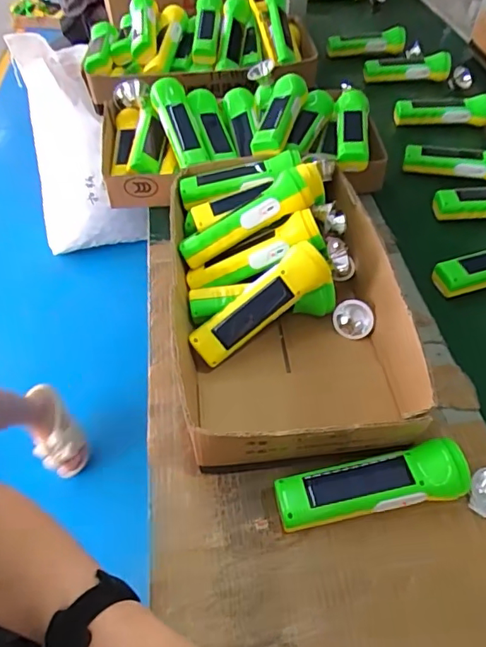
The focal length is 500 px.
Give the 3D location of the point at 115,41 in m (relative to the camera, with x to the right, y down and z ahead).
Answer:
(-0.232, -0.512, 0.916)

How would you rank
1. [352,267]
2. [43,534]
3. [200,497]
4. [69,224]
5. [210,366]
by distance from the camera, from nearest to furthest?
[43,534]
[200,497]
[210,366]
[352,267]
[69,224]

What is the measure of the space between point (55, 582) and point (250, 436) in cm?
18.1

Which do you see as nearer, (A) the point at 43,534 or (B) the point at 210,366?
(A) the point at 43,534

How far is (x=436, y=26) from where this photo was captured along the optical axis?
134.6 centimetres

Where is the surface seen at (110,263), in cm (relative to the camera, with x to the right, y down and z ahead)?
(-43.2, -19.7, 164.5)

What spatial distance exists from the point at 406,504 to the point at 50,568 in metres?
0.29

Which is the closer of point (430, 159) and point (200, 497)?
point (200, 497)

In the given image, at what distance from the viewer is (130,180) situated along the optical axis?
70.0 centimetres

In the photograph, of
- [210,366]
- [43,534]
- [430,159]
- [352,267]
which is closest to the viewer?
[43,534]

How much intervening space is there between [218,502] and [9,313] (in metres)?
1.63

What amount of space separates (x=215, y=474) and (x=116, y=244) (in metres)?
1.29

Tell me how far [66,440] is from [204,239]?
30.25 inches

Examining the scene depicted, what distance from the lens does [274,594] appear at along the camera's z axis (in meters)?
0.40

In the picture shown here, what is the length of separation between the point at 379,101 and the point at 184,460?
31.28 inches

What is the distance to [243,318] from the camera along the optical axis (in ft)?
1.73

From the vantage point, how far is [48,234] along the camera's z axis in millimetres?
1664

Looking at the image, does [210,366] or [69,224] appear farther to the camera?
[69,224]

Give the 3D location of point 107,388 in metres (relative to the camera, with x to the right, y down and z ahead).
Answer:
(-0.453, 0.216, 1.685)

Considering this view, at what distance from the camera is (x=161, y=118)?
0.74 metres

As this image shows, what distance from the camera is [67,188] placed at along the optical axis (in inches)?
61.63

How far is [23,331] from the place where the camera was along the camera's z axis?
5.966 feet

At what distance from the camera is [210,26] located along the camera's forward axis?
0.91 m
